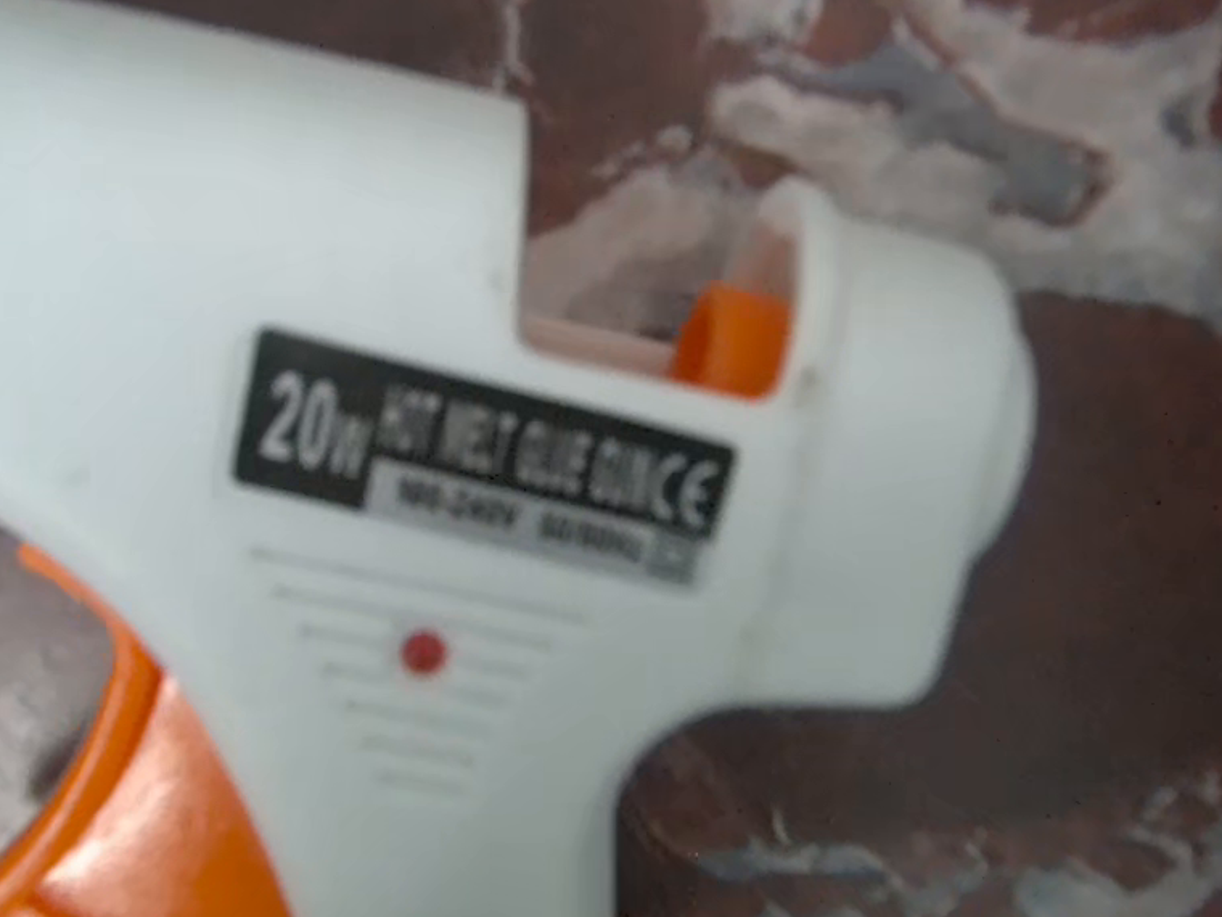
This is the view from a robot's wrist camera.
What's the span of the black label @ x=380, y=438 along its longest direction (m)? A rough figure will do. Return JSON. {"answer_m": 0.03}
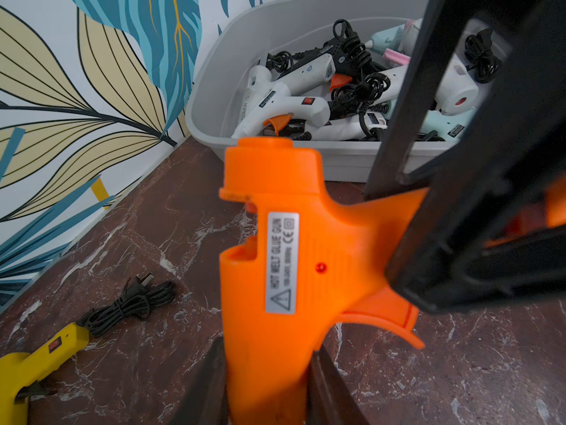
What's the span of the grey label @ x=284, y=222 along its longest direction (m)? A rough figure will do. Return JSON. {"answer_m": 0.03}
